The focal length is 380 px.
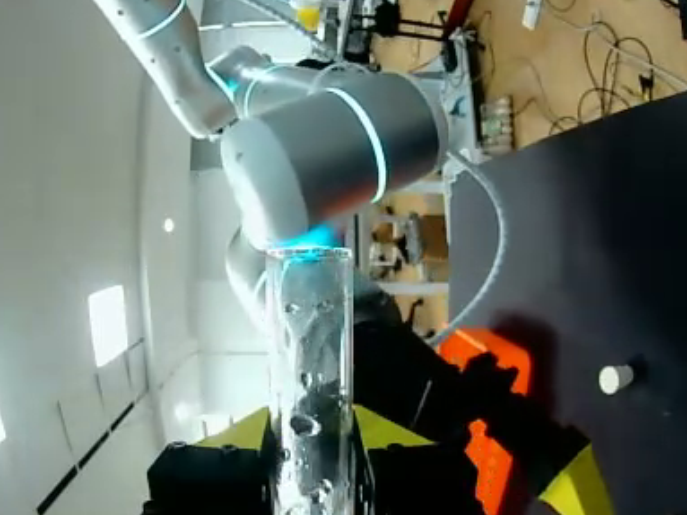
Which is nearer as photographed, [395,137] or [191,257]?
[395,137]

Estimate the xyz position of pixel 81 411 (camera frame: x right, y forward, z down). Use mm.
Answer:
(-1894, 2138, 1132)

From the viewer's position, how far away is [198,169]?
501.9 cm

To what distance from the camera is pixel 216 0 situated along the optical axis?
4.886 meters

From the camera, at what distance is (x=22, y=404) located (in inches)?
58.65

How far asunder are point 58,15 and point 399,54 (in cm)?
307.9

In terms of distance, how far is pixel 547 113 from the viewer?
4.470ft

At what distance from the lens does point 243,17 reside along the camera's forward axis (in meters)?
4.965

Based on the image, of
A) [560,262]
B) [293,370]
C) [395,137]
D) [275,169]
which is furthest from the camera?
[560,262]

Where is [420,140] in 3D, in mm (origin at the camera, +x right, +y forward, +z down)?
(59, 275, -88)

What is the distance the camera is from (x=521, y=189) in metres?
0.424

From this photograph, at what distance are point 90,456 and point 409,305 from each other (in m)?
3.007

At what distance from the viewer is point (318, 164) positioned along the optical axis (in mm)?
245

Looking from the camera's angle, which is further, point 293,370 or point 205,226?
point 205,226

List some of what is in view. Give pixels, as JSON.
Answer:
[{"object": "clear tube", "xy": [314, 413]}]

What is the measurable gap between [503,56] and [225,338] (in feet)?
15.836

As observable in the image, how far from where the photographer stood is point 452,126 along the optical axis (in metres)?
2.095

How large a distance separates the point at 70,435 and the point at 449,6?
4034 millimetres
